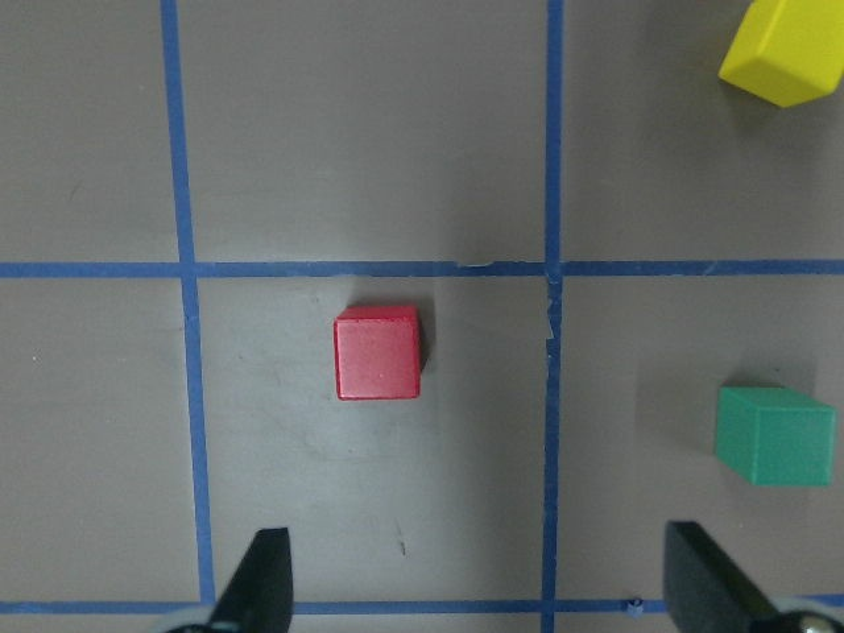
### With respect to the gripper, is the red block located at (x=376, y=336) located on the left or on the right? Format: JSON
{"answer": "left"}

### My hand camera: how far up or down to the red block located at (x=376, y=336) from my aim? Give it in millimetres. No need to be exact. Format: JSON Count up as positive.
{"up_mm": 25}

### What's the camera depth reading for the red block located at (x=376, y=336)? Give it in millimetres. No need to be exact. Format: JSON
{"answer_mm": 356}

